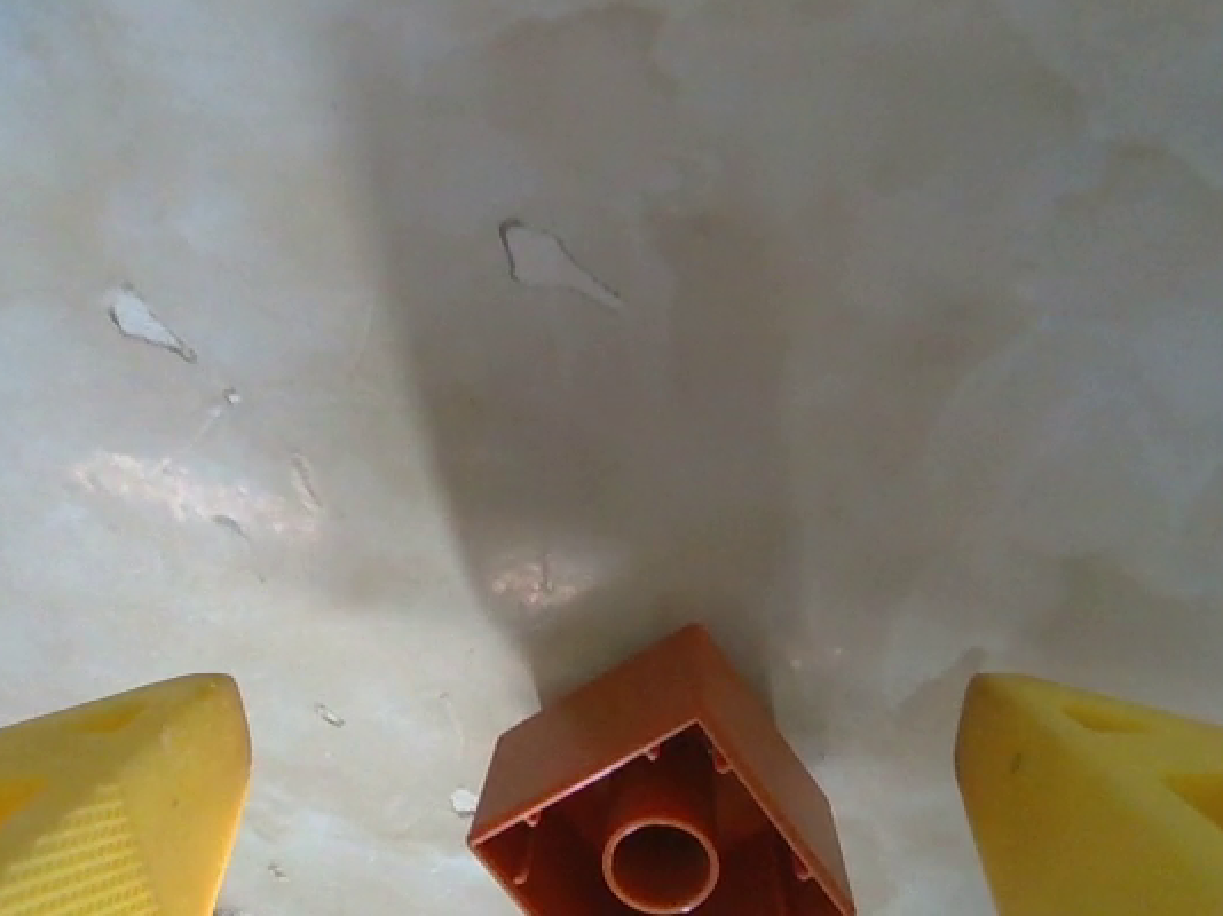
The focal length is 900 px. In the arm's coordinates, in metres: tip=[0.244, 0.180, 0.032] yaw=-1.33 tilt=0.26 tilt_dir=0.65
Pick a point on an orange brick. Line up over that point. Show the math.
Orange brick: pixel (665, 809)
Where the gripper would land: (622, 611)
Offset right in the image ≈ 0.006 m
Offset up in the image ≈ -0.016 m
Image right, in the arm's axes = (cos(yaw), sin(yaw)) = (cos(-1.33), sin(-1.33)) = (0.238, -0.971)
Image up, in the arm's axes = (-sin(yaw), cos(yaw)) = (0.971, 0.238)
Move = offset right × image right + offset up × image up = 0.006 × (0.238, -0.971) + (-0.016) × (0.971, 0.238) = (-0.014, -0.010) m
Target = tip + move = (0.244, 0.180) + (-0.014, -0.010) = (0.230, 0.170) m
Distance to move = √((-0.014)² + (-0.010)²) = 0.017 m
Already lined up (within 0.02 m)? 0.017 < 0.02, so yes
